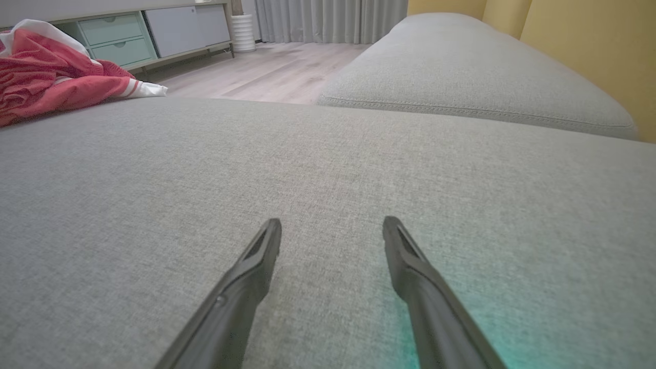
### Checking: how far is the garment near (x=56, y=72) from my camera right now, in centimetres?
About 31.7 centimetres.

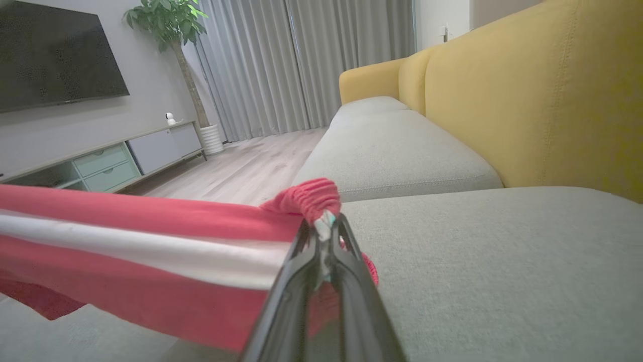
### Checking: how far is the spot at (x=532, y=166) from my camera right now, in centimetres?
About 51.3 centimetres.

